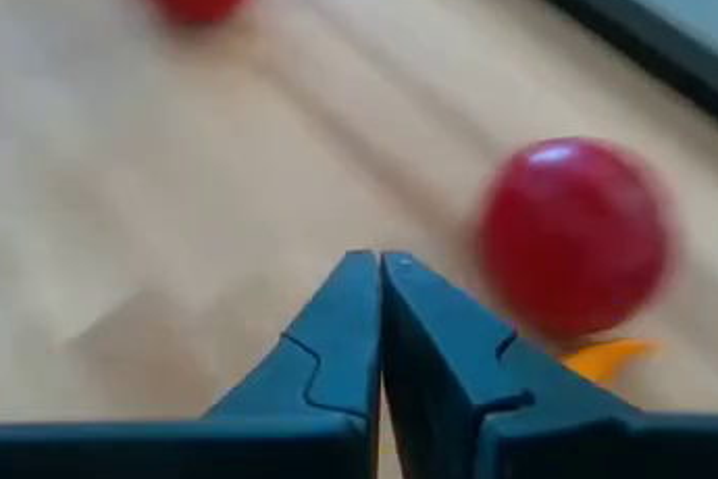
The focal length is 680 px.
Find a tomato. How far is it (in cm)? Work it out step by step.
Pixel: (575, 234)
Opposite edges: (528, 146), (617, 323)
Size in pixels = √((617 − 528)² + (323 − 146)²) = 198 px
Physical size ≈ 6.6 cm
Distance = focal length × physical size ÷ size in pixels = 680 × 6.6 ÷ 198 = 22.7 cm
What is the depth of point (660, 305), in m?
0.259
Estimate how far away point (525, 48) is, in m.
0.332
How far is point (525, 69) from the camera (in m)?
0.324
